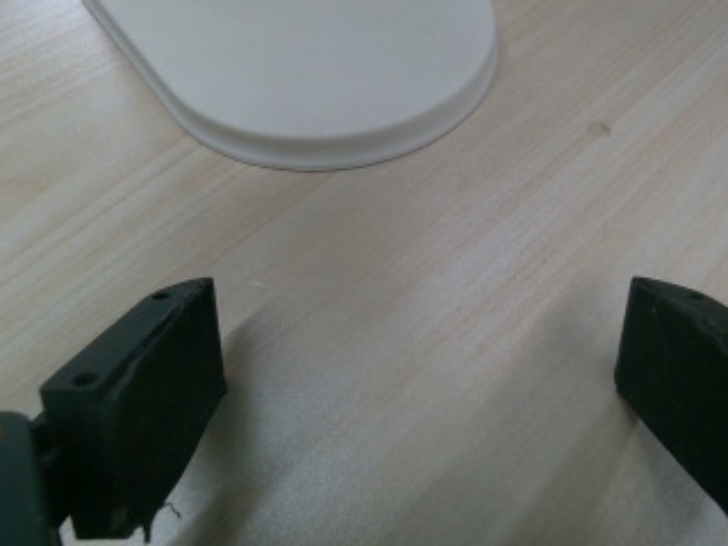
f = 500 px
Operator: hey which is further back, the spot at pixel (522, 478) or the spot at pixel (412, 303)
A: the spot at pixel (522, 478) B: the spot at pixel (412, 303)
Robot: B
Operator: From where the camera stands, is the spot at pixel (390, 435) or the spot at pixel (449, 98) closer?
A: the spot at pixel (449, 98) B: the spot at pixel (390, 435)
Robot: B
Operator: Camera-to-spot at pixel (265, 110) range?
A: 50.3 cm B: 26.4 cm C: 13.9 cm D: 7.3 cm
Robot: C
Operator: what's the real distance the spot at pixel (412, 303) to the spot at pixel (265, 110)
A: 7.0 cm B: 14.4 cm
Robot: A
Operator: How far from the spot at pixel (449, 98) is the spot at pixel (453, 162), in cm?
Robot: 2.0 cm
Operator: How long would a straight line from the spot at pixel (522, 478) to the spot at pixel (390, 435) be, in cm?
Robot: 2.7 cm
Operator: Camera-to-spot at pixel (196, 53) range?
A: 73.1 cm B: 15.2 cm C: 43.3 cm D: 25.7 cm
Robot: B
